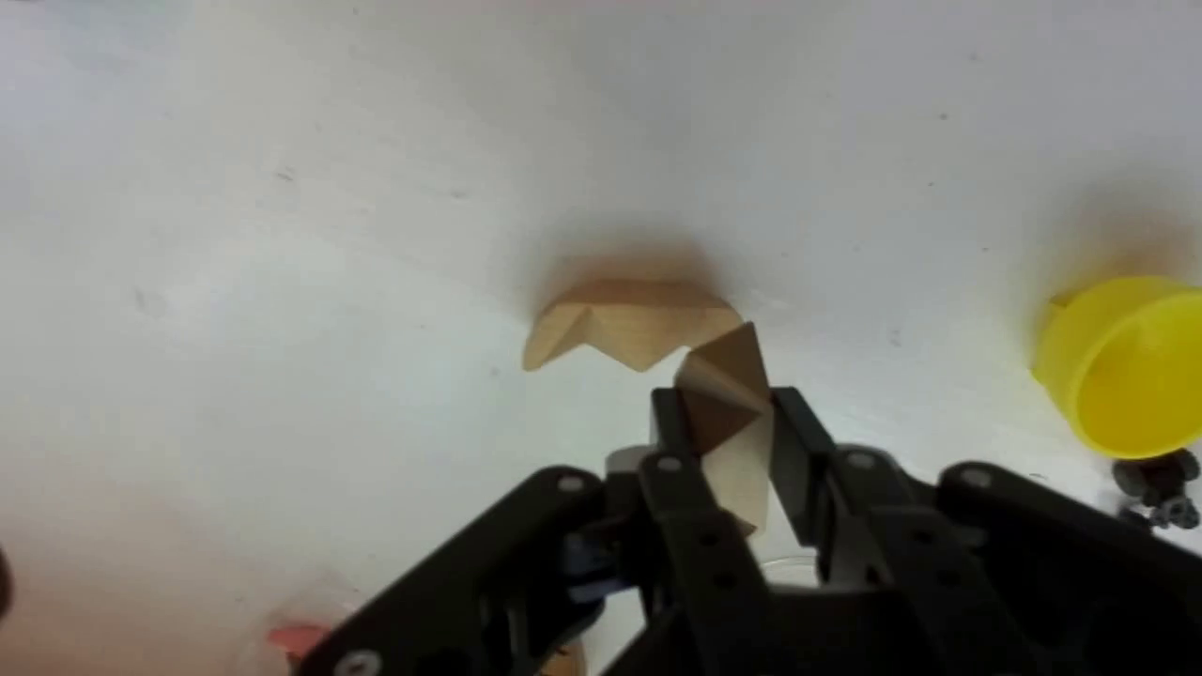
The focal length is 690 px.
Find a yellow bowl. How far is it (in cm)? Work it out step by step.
Position in the image: (1116, 369)
Edges: (1117, 279), (1117, 457)
Size in pixels = 457 - 279 = 178 px
True size ~ 5.7 cm
Depth = focal length * true size / size in pixels = 690 * 5.7 / 178 = 22.1 cm
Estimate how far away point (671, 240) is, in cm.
21.8
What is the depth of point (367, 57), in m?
0.192
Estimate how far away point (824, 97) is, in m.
0.200
